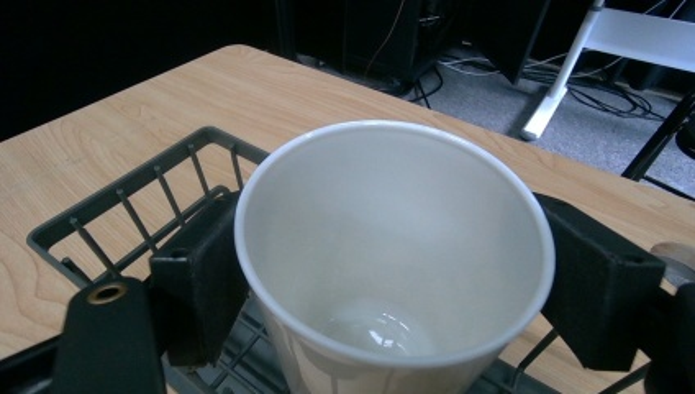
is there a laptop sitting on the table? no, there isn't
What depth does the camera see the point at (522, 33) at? It's roughly 1415 millimetres from the lens.
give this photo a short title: gripper holding a white cup
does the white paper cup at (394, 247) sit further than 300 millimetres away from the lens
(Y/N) N
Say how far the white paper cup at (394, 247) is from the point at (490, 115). Around 1572 millimetres, point to point.
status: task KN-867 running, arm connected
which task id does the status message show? the status message shows task KN-867.
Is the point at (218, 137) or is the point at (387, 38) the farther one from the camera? I think the point at (387, 38).
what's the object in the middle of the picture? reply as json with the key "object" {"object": "white cup"}
